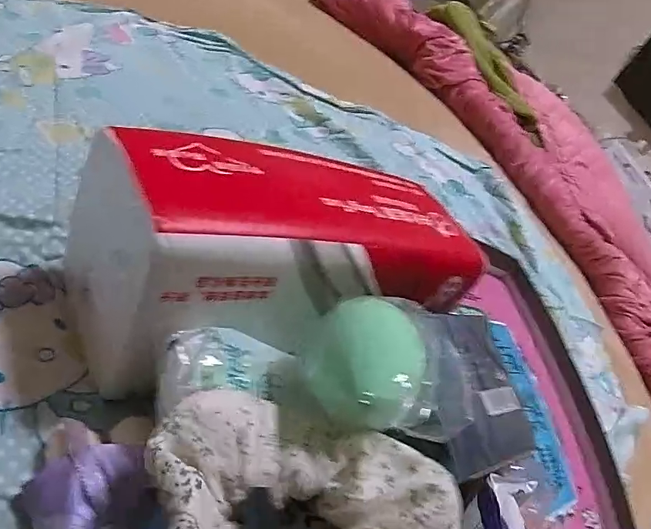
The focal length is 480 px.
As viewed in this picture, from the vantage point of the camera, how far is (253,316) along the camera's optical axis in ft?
0.517

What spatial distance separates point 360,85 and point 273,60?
0.185m

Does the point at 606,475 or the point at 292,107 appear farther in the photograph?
the point at 292,107

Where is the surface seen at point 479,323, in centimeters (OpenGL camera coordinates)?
(7.8, -2.5, -22.9)

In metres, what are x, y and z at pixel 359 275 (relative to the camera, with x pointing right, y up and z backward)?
(0.013, -0.004, -0.175)

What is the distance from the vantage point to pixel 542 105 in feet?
3.708

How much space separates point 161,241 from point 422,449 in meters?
0.106

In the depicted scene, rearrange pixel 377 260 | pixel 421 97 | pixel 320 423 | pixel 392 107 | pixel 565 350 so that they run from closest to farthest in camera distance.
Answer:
pixel 320 423, pixel 377 260, pixel 565 350, pixel 392 107, pixel 421 97

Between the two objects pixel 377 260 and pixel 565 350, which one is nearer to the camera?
pixel 377 260

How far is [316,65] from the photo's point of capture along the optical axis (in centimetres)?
63.6

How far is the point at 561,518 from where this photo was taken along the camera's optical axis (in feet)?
0.947

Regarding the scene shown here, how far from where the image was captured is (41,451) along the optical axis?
5.00 inches

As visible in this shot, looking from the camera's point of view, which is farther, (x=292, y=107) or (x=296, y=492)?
(x=292, y=107)

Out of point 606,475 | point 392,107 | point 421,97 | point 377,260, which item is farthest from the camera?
point 421,97

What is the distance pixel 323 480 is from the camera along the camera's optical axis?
11.9 centimetres

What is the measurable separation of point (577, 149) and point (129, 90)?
3.559ft

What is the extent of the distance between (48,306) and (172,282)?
0.271 ft

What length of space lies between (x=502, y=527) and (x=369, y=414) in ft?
0.200

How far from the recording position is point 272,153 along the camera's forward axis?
18.9 centimetres

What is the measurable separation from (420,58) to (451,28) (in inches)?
5.91

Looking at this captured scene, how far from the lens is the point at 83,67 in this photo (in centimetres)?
32.1

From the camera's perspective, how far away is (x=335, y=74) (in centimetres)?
66.1

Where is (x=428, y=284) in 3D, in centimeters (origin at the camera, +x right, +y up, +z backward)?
(4.6, -0.7, -21.0)
